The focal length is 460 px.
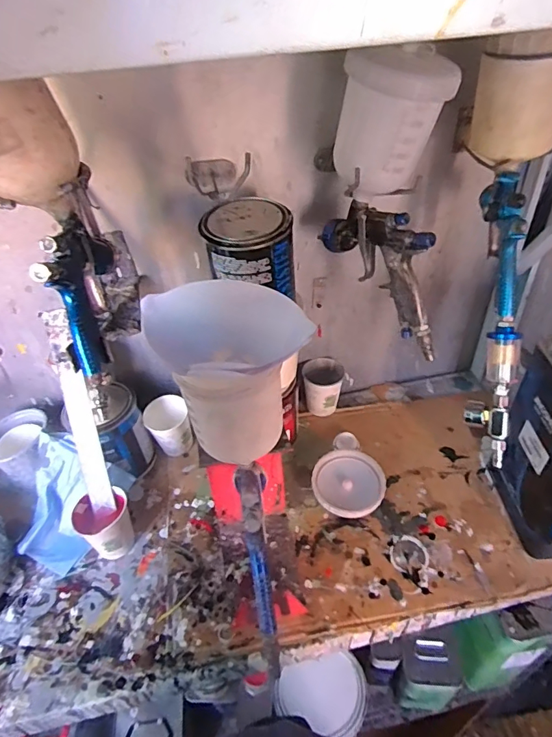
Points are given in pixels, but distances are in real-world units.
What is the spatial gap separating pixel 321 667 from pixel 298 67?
92.2 centimetres

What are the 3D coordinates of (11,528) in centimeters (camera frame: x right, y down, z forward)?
(-42.8, 25.8, 74.6)

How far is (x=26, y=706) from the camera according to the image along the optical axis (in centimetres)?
54.0

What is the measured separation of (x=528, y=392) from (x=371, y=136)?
37.8 centimetres

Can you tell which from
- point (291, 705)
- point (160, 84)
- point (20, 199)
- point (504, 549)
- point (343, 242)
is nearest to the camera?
point (20, 199)

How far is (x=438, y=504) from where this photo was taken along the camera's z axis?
679 millimetres

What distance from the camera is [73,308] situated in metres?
0.43

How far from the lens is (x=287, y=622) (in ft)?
1.91

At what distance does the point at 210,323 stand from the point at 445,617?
1.597 feet

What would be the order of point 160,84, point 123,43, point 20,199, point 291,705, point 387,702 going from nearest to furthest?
point 123,43 → point 20,199 → point 160,84 → point 291,705 → point 387,702

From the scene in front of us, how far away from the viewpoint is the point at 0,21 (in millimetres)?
137

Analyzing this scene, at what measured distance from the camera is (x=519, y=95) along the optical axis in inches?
17.41

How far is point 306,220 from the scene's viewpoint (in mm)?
637

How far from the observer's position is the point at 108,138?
52.2cm

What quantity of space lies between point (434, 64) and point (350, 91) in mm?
78

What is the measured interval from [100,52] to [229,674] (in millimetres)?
629

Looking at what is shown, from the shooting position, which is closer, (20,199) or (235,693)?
(20,199)

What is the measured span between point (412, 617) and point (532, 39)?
63.3cm

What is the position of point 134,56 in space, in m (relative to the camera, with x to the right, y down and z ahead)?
(-0.047, -0.102, 0.151)

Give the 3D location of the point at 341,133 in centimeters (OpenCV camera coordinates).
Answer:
(6.8, -24.3, 47.7)

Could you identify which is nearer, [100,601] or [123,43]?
[123,43]

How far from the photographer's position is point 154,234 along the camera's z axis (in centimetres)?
61.2

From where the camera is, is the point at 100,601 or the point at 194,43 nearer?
the point at 194,43
